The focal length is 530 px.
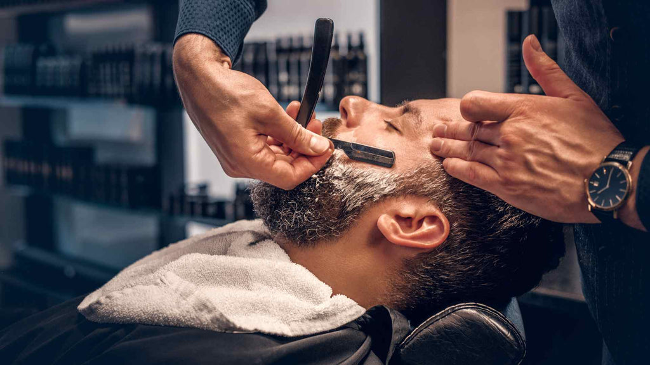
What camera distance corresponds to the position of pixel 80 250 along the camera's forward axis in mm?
4684

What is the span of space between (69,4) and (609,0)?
3822 mm

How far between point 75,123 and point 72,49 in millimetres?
632

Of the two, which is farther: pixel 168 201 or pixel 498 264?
pixel 168 201

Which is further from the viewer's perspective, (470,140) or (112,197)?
(112,197)

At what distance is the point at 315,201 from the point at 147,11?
120 inches

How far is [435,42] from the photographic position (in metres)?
2.45

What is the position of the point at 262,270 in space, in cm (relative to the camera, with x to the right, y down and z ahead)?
(-13, 19, 115)

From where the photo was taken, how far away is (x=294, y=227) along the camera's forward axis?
127 cm

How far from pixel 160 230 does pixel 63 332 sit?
2763 millimetres

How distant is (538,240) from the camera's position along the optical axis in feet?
3.95

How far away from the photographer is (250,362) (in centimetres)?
95

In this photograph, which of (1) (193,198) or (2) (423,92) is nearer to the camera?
(2) (423,92)

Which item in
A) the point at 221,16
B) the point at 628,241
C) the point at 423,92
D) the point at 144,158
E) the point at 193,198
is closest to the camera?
the point at 628,241

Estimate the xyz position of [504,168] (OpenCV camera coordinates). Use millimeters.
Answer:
(330, -26, 980)

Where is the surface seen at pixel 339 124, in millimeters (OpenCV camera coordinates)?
(36, -148, 1359)

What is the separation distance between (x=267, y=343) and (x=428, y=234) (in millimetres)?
412

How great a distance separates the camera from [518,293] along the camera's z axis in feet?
4.09

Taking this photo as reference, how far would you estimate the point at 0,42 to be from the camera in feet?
15.2

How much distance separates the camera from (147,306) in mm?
1084

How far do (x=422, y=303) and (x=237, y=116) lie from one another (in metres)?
0.58

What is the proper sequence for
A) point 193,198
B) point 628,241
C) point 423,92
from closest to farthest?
point 628,241
point 423,92
point 193,198

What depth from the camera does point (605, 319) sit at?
1.13 meters
